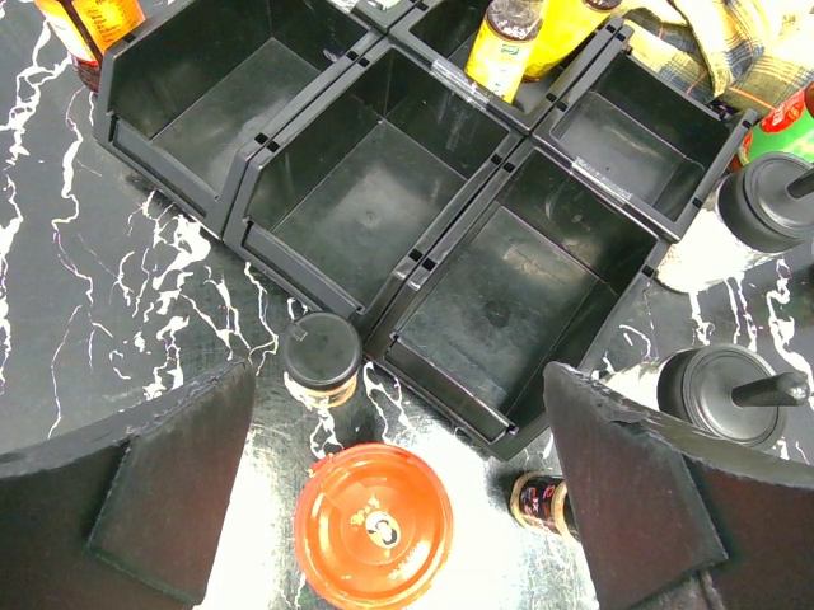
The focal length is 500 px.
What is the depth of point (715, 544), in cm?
6.9
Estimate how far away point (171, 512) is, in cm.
9.6
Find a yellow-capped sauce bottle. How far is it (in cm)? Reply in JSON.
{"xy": [89, 26], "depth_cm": 31.7}
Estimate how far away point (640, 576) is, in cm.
9.1
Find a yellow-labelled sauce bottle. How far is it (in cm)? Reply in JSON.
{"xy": [504, 43], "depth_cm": 31.7}
